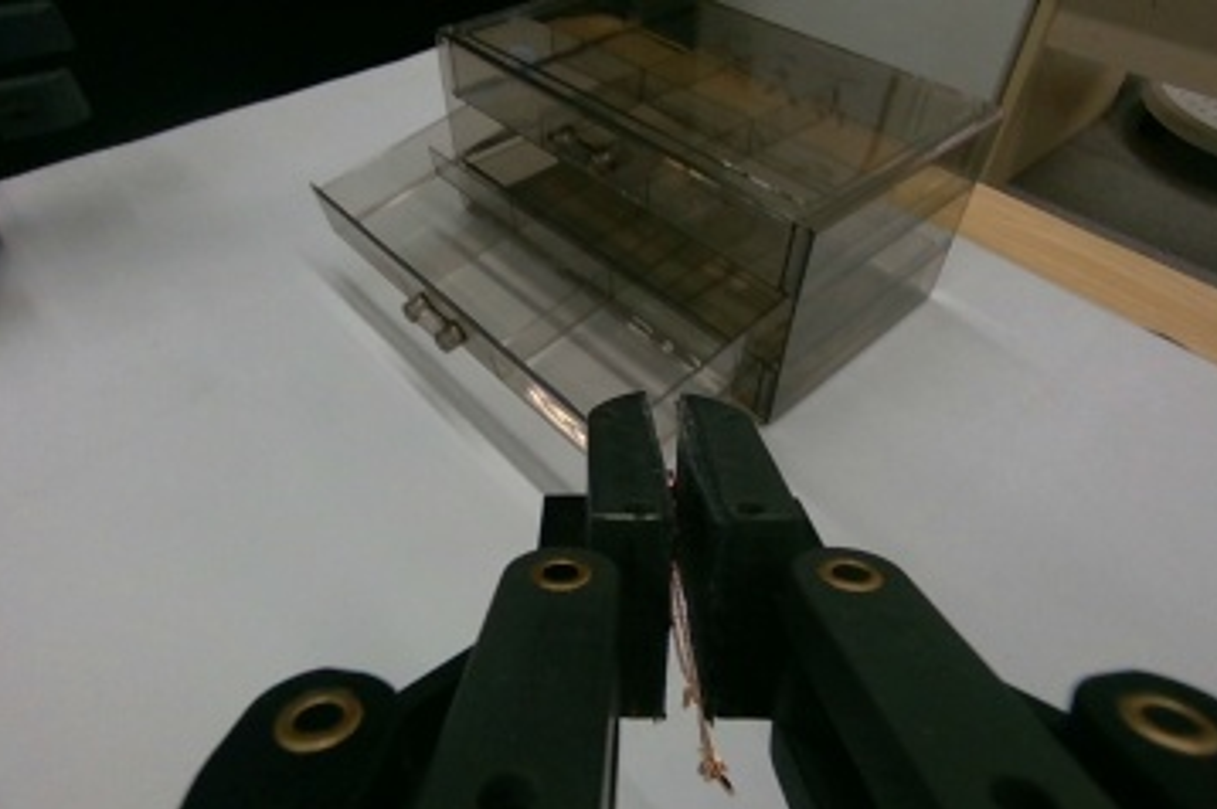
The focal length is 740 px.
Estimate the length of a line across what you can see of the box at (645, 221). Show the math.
Real span: about 26.1 cm
Edges: (413, 136), (897, 315)
Span in pixels = sqrt((897 - 413)^2 + (315 - 136)^2) = 516 px
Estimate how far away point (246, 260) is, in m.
0.416
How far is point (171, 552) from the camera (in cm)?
29.0
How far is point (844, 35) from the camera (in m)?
1.447
